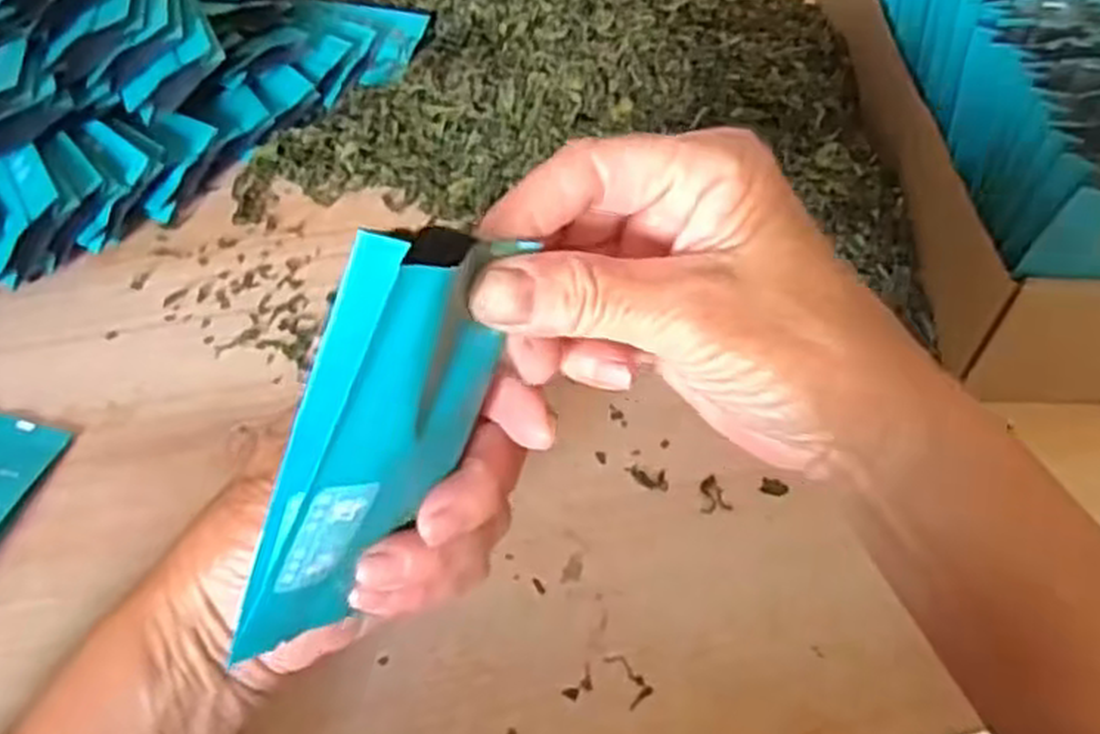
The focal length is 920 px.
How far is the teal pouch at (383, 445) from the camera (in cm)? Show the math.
Edge pixels: (436, 227), (288, 643)
Actual span: about 11.6 cm
Apparent span = sqrt((436 - 288)^2 + (643 - 227)^2) = 442 px
Depth = focal length * actual span / apparent span = 920 * 11.6 / 442 = 24.1 cm
